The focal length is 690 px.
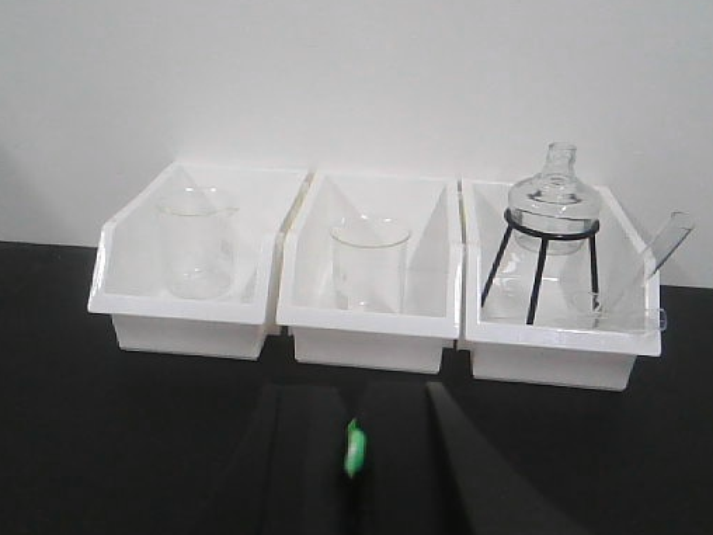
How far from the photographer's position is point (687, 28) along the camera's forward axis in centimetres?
66.2

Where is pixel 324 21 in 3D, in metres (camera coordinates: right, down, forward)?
(-0.031, -0.245, 0.692)

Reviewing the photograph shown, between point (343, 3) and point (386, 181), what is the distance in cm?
18.6

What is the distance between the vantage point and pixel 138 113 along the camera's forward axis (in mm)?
754

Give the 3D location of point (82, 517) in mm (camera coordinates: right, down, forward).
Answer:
(-179, 164, 466)

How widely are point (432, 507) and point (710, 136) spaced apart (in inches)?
28.56

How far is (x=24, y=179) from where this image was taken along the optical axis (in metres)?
0.803

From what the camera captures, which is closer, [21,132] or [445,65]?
[445,65]

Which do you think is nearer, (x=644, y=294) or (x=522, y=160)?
(x=644, y=294)

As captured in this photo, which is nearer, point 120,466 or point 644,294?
point 120,466

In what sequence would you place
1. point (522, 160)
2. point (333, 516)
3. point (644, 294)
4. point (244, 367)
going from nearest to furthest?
1. point (333, 516)
2. point (644, 294)
3. point (244, 367)
4. point (522, 160)

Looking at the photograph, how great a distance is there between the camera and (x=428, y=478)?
0.303ft

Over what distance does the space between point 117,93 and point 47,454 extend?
0.396 metres

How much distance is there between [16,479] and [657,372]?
0.523 meters

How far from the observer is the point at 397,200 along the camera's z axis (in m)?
0.756

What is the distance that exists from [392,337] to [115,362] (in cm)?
24.6

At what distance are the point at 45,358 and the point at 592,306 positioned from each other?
0.495 meters

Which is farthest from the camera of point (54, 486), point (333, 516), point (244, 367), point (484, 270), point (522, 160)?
point (522, 160)

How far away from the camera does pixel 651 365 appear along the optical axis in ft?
2.083

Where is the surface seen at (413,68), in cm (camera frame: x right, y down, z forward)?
(5.8, -20.2, 70.4)

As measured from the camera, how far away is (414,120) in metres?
0.727

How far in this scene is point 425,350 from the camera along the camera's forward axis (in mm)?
598

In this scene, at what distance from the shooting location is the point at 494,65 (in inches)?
27.33
